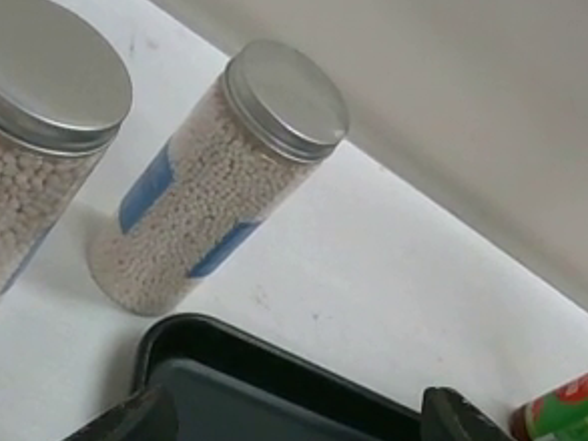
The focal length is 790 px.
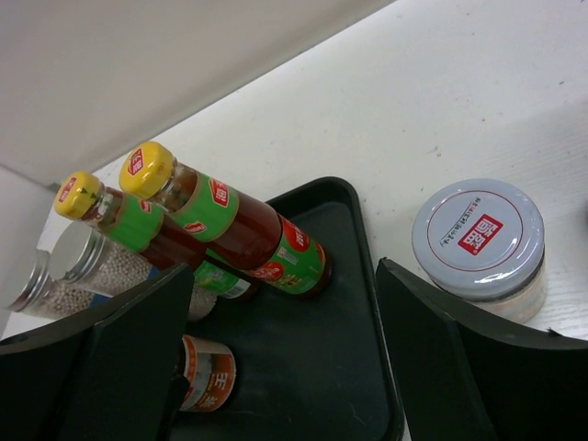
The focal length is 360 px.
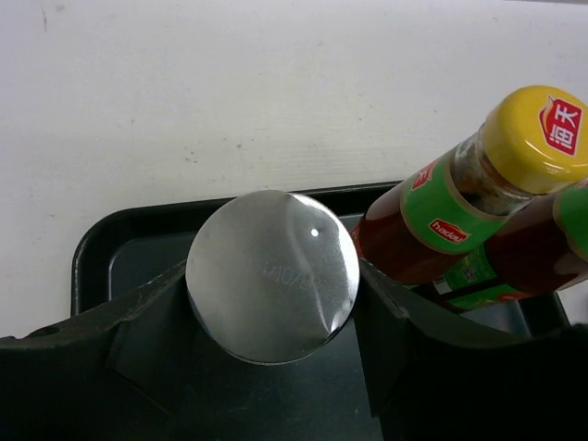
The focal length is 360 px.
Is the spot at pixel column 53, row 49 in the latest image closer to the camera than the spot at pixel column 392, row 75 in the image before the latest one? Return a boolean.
True
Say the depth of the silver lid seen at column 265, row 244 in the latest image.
0.118 m.
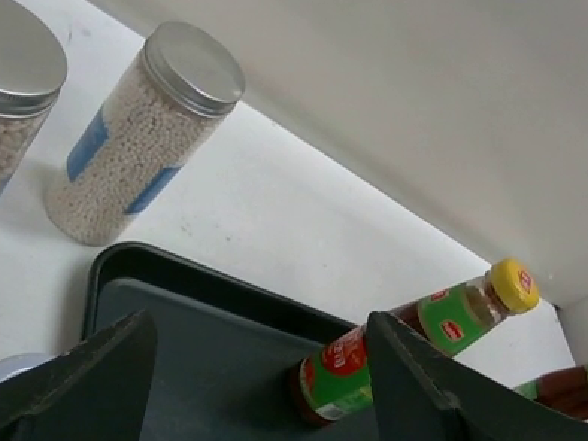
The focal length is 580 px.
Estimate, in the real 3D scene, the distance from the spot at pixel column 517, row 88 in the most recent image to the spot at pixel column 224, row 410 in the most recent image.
0.490 m.
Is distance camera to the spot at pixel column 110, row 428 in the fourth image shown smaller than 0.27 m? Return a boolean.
True
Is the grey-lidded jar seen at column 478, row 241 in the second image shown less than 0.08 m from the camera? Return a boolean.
False
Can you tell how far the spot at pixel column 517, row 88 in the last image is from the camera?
0.664 m.
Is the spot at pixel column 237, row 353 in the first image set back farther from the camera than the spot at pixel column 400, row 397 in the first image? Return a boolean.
False
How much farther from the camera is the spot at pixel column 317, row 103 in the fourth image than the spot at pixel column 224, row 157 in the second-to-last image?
0.374 m.
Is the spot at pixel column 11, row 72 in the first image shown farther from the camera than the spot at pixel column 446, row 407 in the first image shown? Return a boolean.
True
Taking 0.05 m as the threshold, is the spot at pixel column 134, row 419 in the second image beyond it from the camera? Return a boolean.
True
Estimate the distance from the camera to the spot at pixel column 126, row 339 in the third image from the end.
0.092 m.
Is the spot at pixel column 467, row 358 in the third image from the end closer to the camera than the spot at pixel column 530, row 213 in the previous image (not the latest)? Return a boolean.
True
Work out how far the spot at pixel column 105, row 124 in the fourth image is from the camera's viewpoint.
0.331 m.
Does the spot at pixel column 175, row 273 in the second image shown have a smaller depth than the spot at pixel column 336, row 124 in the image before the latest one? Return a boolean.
True
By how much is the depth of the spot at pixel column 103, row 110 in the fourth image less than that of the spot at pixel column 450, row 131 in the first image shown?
0.343 m.
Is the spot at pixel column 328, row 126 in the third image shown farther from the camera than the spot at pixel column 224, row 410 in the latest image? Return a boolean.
False
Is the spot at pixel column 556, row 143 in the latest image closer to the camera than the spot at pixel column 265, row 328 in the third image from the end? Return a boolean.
False
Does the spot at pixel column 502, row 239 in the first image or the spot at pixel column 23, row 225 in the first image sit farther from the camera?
The spot at pixel column 502, row 239 in the first image.
